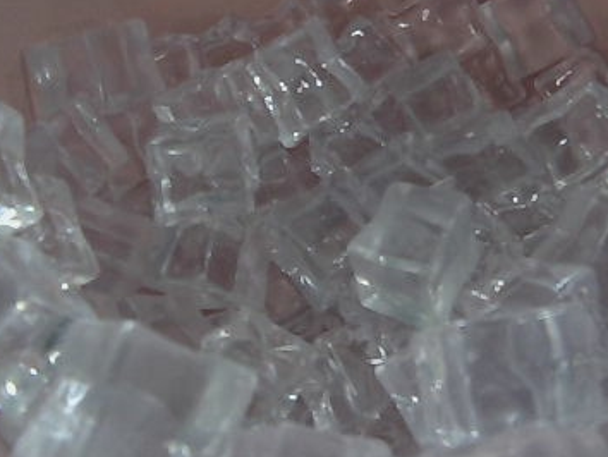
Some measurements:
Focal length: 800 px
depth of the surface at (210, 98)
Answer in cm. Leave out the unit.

21.0

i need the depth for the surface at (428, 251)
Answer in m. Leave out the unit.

0.179

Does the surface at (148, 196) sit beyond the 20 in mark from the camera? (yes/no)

no

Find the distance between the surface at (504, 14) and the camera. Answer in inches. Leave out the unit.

8.8

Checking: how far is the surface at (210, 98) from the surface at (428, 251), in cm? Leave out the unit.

7.3

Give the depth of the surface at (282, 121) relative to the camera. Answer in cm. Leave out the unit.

20.9

